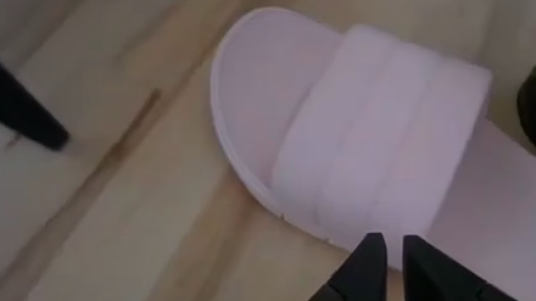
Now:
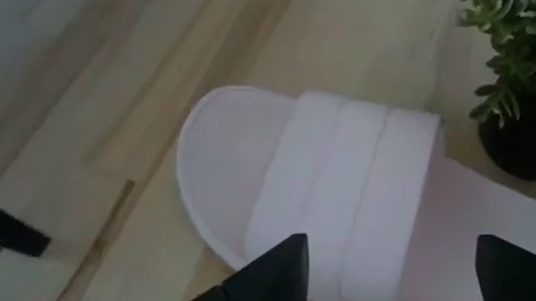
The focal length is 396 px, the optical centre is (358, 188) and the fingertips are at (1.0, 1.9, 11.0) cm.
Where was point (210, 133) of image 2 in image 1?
[249, 52]
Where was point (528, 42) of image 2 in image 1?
out of view
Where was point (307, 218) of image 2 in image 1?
[343, 154]
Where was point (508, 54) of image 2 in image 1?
out of view
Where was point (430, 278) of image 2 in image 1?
[453, 238]
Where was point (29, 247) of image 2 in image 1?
[48, 140]
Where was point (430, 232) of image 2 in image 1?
[461, 194]
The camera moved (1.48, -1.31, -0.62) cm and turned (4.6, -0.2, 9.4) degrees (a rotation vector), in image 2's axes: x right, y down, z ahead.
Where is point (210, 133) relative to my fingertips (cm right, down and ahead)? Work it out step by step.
Match in image 1: (249, 52)
Lens distortion: small
Corrected for the turn = (249, 52) rotated by (-4.6, 0.2, -9.4) degrees = (235, 105)
Shift in y = 105 - 133 = -28 px
Pixels from centre = 105 - 188 = -83 px
Depth = (focal length × move down - pixels from centre × move ahead) / shift = (396 × (-1.31) - (-83) × (-0.62)) / (-28) = (-518.76 - 51.46) / (-28) = -570.22 / (-28) = 20.4 cm
Right of the camera = (x - centre x) × depth / focal length = (210 - 358) × 20.4 / 396 = -7.6 cm
Down from the camera = (y - centre y) × depth / focal length = (133 - 188) × 20.4 / 396 = -2.8 cm
Offset = (right, down, depth) - fingertips = (-7.6, -2.8, 20.4) - (1.0, 1.9, 11.0) = (-8.6, -4.7, 9.4) cm
Between the fingers? no
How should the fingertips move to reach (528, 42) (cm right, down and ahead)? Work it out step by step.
Match in image 1: out of view, so can't triangulate
Depth by eye ≈ 12.5 cm
Right of the camera = (x - centre x) × depth / focal length = (528 - 358) × 12.5 / 396 = 5.4 cm
Down from the camera = (y - centre y) × depth / focal length = (42 - 188) × 12.5 / 396 = -4.6 cm
Offset = (right, down, depth) - fingertips = (5.4, -4.6, 12.5) - (1.0, 1.9, 11.0) = (4.4, -6.5, 1.5) cm
Between the fingers? no
